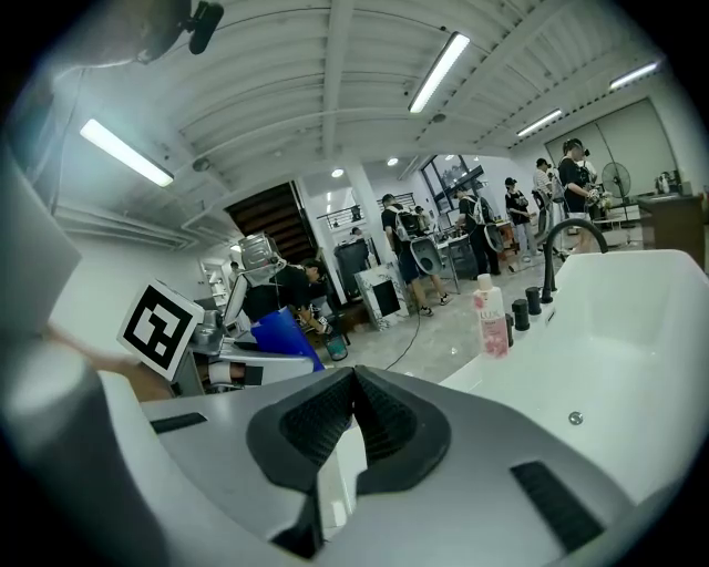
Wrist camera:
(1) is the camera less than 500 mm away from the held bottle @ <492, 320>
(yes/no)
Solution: yes
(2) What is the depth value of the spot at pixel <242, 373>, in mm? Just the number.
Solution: 125
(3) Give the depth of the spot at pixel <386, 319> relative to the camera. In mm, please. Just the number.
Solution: 2100
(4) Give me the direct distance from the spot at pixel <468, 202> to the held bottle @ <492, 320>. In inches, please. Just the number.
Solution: 105.0
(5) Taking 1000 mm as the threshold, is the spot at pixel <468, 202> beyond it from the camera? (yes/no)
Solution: yes
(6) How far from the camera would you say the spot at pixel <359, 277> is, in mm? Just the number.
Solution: 2133
